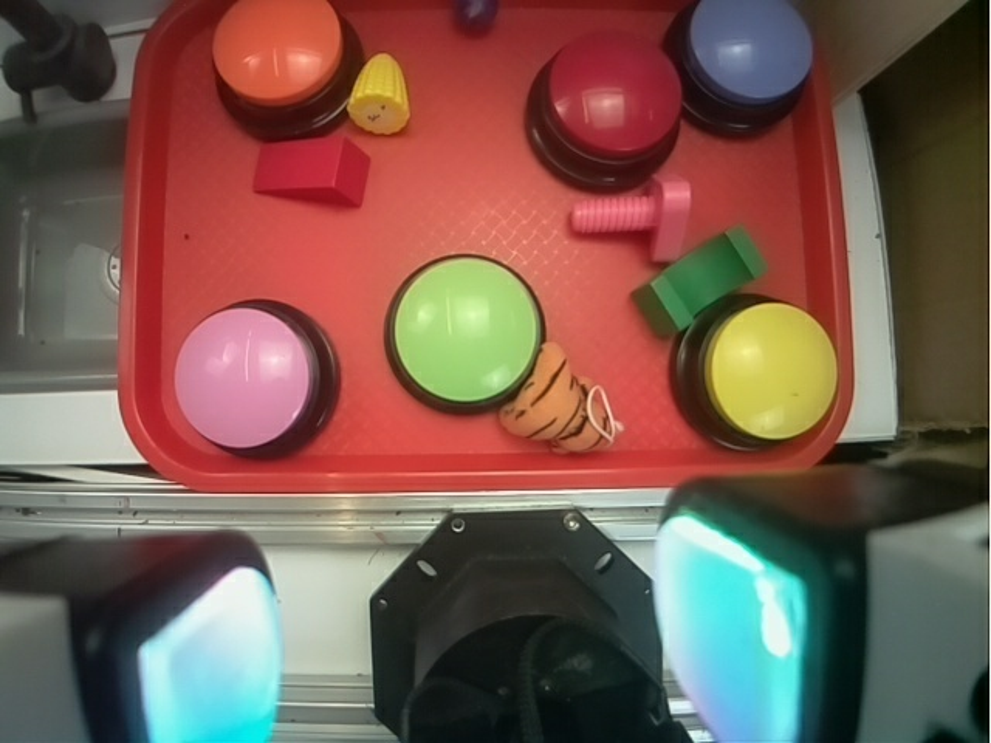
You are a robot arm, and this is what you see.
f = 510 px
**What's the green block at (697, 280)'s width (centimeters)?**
Roughly 3.0 centimeters.

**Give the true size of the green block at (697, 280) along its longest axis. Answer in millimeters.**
Probably 67 millimeters.

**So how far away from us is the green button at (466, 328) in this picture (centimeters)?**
It's 25.8 centimeters away.

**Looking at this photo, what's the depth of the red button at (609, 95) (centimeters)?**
Estimated at 25.8 centimeters.

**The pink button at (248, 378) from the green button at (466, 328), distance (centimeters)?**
11.3 centimeters

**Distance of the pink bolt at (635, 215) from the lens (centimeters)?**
About 27.1 centimeters.

